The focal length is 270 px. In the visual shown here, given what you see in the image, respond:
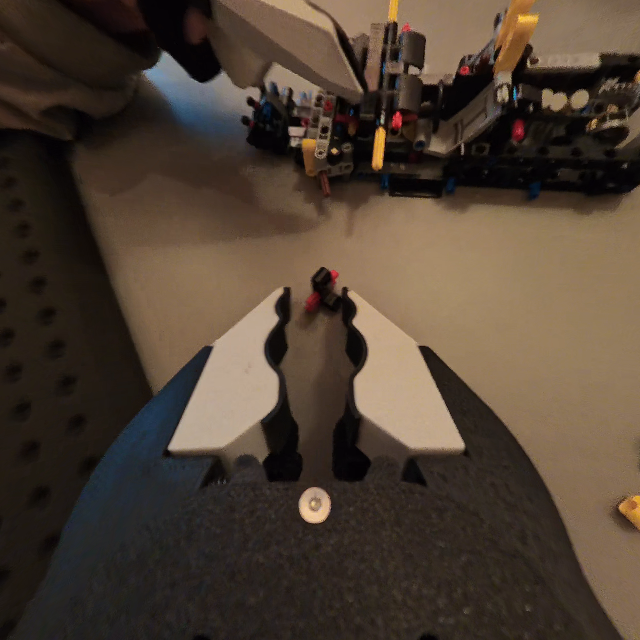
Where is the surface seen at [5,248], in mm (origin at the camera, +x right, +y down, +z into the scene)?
(-188, -43, 161)

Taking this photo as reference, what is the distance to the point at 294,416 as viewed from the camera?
0.463 feet

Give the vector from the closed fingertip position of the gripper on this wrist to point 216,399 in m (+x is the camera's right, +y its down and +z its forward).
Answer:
(-0.028, 0.037, -0.077)

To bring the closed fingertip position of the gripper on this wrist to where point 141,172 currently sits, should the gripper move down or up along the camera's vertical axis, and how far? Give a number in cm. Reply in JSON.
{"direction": "up", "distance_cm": 9.3}

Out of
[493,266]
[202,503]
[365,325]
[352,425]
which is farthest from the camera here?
[493,266]

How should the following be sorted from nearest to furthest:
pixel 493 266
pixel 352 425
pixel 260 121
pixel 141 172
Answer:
pixel 352 425 < pixel 493 266 < pixel 260 121 < pixel 141 172

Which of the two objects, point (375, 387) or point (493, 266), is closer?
point (375, 387)

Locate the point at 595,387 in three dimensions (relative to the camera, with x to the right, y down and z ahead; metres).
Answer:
(0.136, 0.033, 0.132)

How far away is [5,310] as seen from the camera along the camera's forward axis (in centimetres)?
14.9

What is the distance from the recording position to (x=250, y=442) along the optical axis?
0.066m

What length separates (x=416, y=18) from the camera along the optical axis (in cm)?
21.6

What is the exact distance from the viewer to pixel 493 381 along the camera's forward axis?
0.137 m

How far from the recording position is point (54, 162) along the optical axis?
0.632ft

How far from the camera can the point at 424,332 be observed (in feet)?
0.484

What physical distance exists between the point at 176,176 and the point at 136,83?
0.367ft

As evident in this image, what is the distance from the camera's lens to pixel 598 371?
134mm

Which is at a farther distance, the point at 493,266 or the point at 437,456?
the point at 493,266

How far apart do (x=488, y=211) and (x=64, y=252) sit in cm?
25.8

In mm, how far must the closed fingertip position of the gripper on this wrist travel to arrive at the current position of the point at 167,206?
127

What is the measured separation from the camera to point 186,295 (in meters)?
0.166

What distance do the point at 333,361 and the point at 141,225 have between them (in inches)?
6.29

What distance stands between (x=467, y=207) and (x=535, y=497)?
0.529ft

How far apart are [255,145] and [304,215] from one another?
63 mm

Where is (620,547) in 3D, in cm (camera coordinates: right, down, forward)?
(12.8, 9.7, 11.5)

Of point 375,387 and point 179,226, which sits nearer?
point 375,387

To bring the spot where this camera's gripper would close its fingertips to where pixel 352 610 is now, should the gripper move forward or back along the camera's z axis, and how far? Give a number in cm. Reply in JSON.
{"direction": "back", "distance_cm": 11.4}

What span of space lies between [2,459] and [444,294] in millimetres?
236
